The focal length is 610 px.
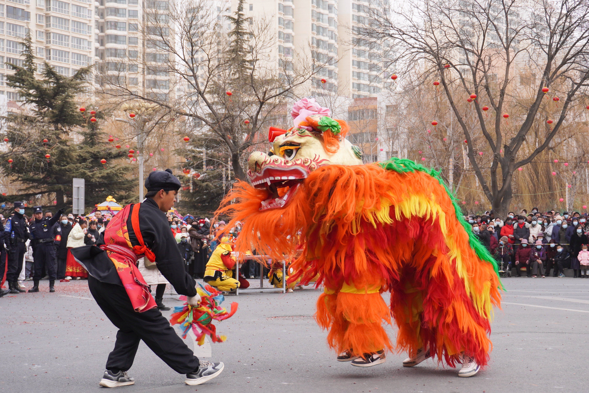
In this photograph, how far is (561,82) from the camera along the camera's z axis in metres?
19.4

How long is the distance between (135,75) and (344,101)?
18117mm

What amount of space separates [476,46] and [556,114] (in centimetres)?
930

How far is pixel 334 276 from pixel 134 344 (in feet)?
5.28

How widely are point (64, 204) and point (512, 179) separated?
22225 millimetres

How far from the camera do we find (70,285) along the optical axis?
1488 centimetres

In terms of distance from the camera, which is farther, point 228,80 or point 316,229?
point 228,80

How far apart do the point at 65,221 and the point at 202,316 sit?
504 inches

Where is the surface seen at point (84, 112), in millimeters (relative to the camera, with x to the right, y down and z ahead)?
(-10541, -4226, 30766)

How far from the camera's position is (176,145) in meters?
33.0

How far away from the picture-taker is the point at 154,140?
30.0 meters

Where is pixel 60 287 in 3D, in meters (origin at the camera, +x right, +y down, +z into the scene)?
(-5.46, 2.12, 14.28)

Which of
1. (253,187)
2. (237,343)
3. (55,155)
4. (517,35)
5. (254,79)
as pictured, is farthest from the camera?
(55,155)

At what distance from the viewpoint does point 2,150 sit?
37000 millimetres

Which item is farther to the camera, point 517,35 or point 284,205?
point 517,35

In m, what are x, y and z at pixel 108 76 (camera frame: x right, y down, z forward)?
(-5.91, -3.80, 19.50)

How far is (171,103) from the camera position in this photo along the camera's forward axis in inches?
798

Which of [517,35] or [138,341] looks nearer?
[138,341]

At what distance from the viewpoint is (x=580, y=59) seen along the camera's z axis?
18734 mm

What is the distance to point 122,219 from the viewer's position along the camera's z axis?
14.6 ft

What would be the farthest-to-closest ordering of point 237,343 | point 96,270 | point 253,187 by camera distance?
point 237,343 > point 253,187 > point 96,270

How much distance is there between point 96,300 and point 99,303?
7cm

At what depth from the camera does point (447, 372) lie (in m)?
5.04
